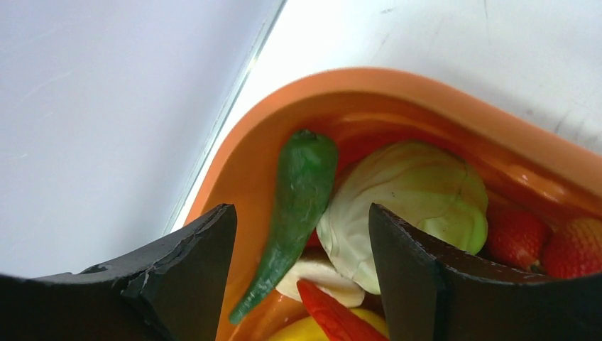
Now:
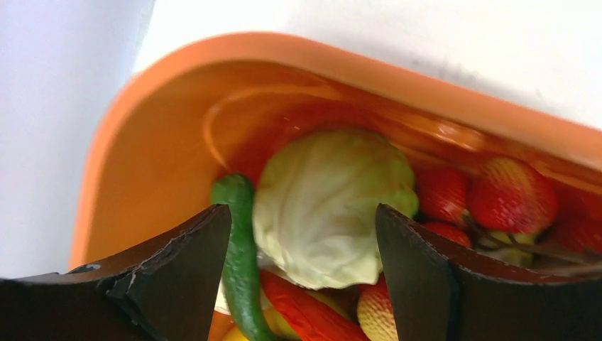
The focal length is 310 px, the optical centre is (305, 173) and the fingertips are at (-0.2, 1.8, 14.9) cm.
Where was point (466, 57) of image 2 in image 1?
[591, 115]
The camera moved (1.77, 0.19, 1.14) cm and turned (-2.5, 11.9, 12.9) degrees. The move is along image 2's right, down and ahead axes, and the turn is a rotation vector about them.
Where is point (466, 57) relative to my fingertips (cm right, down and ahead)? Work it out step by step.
In image 1: (591, 115)
Lens distortion: too large to triangulate
Depth by eye ~ 21.2 cm
Right of the camera ~ 11.1 cm
Down from the camera ~ -8.1 cm
Offset = (right, down, depth) - fingertips = (11.1, -8.1, 21.2) - (-0.2, 1.8, 14.9) = (11.3, -9.9, 6.3) cm
Would the fingertips close on that exact spot? no
